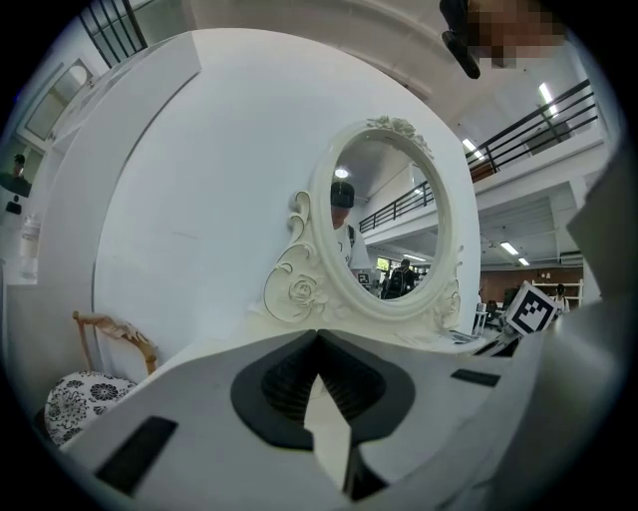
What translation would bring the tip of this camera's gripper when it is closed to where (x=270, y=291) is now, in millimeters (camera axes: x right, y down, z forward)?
(-110, 31, 201)

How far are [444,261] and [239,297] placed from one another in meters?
0.617

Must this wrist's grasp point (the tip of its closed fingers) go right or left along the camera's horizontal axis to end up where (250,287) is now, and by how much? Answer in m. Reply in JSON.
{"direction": "left", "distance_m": 0.159}

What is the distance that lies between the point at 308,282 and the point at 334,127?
47.0cm

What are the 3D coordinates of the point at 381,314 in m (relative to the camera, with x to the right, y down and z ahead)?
(0.161, 0.158, 0.349)

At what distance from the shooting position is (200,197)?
32.3 centimetres

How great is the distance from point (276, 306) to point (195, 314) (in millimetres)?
224

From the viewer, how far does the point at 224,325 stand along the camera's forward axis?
308 millimetres

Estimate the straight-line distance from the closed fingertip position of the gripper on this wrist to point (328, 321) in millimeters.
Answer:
252

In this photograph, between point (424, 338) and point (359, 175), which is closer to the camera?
point (424, 338)

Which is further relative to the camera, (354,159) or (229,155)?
(354,159)

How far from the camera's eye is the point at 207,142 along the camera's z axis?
12.97 inches

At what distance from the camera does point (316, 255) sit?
338 millimetres

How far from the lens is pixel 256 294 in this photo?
0.316 meters

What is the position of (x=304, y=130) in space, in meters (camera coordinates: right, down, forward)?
(-0.039, -0.362, 0.371)

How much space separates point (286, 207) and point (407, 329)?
472mm

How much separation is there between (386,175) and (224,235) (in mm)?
528

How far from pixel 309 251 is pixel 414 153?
1.852ft

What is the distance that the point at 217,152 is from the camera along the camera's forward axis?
0.333 metres

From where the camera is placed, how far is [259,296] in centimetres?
31.5

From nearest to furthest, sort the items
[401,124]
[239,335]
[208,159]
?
[239,335] → [208,159] → [401,124]

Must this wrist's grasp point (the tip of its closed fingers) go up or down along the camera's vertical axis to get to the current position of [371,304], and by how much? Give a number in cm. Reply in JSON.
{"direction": "down", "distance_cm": 7.4}

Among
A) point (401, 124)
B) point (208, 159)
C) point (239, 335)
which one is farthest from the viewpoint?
point (401, 124)

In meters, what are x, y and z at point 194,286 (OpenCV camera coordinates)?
(-0.307, 0.086, 0.310)

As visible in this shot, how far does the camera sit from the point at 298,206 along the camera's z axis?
1.129 feet

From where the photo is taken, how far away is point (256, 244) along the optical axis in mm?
332

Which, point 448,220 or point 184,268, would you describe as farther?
point 448,220
